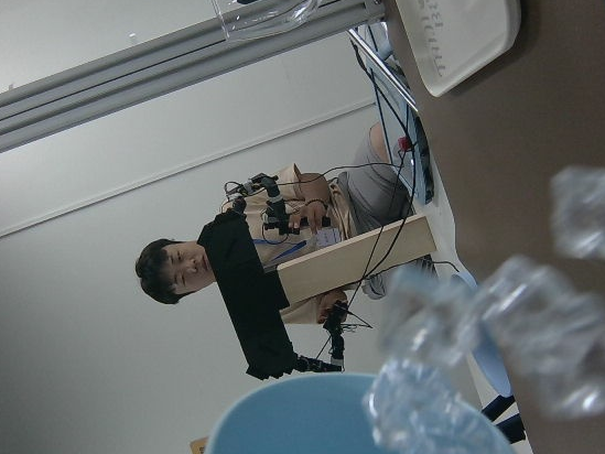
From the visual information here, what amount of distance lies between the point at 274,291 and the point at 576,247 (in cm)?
94.4

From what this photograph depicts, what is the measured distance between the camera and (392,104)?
3.599 feet

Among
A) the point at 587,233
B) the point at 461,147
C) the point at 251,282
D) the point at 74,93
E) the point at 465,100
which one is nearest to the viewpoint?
the point at 587,233

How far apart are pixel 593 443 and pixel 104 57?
0.68 metres

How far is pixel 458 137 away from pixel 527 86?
174 mm

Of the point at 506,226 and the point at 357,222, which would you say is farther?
the point at 357,222

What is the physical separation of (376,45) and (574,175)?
0.75 meters

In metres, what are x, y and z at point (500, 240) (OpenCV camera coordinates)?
(0.209, 0.015, 0.536)

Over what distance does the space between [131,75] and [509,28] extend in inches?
17.81

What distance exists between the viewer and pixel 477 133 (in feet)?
1.63

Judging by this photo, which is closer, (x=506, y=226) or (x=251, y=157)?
(x=506, y=226)

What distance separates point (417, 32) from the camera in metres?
0.55

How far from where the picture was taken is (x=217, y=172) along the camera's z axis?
2.60m

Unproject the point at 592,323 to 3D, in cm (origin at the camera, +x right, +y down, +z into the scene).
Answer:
(23.2, 7.7, 40.4)

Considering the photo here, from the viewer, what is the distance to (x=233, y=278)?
1269mm

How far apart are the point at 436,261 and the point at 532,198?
2.938 ft

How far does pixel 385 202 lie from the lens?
153.5 cm

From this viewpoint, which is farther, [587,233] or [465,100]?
[465,100]

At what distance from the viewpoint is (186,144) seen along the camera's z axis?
258.9cm

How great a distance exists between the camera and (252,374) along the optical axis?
1.28m

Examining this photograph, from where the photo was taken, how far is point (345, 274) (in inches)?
50.51

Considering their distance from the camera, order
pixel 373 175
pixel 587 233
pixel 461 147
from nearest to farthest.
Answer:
pixel 587 233, pixel 461 147, pixel 373 175

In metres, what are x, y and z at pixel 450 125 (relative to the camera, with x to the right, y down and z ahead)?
(0.163, -0.112, 0.565)
